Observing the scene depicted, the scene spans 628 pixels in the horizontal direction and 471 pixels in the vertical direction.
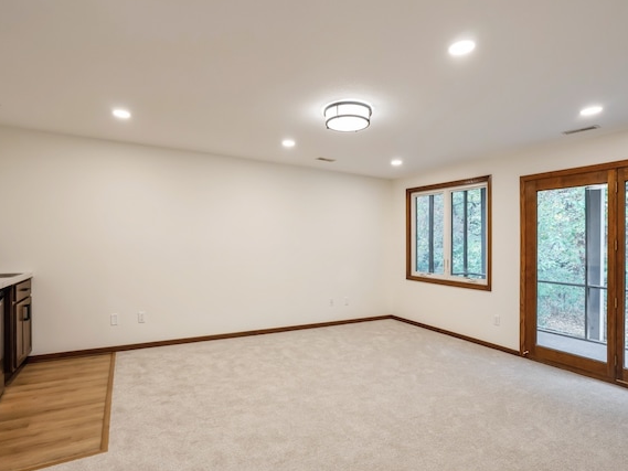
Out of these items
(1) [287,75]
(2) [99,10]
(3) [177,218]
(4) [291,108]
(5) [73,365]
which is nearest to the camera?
(2) [99,10]

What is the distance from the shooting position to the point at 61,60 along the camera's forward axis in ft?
7.32

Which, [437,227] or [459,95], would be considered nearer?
[459,95]

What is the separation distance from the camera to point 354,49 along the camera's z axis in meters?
2.13

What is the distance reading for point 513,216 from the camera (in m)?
4.41

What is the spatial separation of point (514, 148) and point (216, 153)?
12.0 feet

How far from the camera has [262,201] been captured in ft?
16.6

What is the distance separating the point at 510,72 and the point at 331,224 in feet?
11.6

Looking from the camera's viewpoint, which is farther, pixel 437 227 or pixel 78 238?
pixel 437 227

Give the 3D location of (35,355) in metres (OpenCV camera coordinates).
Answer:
(-3.01, 1.30, 3.69)

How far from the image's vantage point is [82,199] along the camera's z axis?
155 inches

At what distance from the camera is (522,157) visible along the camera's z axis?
433cm

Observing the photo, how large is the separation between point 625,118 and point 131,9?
3.89 meters

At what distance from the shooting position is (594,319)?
12.2ft

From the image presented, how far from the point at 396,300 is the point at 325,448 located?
4.15m

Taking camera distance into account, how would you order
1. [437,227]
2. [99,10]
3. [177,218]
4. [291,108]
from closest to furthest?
[99,10], [291,108], [177,218], [437,227]

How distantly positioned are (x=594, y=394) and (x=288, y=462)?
287cm

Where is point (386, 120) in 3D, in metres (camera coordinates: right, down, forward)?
(0.68, -1.07, 3.35)

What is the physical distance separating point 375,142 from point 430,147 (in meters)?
0.69

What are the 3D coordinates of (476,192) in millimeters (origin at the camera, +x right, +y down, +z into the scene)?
(2246, -596, 5001)

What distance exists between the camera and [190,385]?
314 cm

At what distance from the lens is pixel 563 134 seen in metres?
3.67

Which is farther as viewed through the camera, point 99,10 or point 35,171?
point 35,171
